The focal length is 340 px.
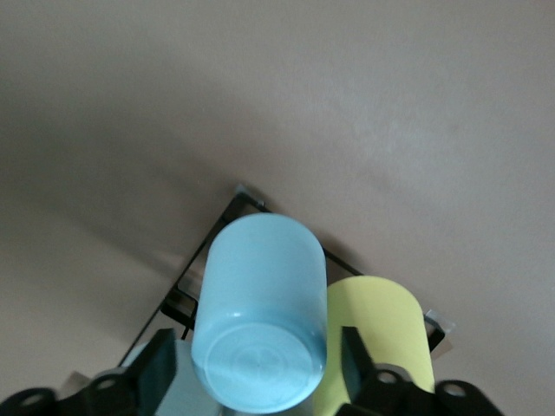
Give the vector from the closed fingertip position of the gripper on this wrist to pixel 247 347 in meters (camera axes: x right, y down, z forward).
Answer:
(-0.004, -0.002, -0.017)

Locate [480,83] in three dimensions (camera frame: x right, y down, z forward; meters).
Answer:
(0.157, -0.100, 0.260)

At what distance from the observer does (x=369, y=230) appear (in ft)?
0.96

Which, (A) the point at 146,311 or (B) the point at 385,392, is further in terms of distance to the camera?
(A) the point at 146,311

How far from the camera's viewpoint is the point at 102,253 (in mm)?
300

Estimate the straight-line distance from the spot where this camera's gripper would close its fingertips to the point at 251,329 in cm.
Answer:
2.2

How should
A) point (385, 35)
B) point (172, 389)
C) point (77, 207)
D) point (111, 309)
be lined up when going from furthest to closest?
1. point (111, 309)
2. point (77, 207)
3. point (385, 35)
4. point (172, 389)

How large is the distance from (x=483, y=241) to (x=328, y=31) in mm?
220

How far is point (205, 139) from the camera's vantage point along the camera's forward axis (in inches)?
10.76

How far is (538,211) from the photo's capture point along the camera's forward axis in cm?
28.6

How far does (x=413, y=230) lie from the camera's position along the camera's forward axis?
0.29 meters

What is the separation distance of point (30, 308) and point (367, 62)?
37.1 centimetres

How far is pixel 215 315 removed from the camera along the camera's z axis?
0.15 metres

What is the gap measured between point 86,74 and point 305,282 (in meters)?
0.24

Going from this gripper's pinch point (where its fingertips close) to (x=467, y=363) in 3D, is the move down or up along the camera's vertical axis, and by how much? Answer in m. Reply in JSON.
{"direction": "down", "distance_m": 0.087}

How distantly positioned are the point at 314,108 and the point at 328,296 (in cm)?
14.6

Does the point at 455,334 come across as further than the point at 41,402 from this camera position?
Yes

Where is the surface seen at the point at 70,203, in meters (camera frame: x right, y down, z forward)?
(-0.181, -0.007, 0.288)

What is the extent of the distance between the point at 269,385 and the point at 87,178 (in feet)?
0.76

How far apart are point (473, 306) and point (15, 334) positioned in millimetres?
437

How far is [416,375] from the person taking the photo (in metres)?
0.17

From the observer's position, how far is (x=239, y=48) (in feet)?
0.84

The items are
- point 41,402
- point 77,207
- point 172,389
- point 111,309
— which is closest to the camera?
point 41,402

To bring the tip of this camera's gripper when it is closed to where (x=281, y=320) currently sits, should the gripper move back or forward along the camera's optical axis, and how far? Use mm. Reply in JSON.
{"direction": "back", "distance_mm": 19}

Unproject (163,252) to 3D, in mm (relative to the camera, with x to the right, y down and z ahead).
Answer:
(-104, 37, 300)

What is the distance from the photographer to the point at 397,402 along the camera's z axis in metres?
0.10

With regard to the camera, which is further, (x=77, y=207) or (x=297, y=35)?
(x=77, y=207)
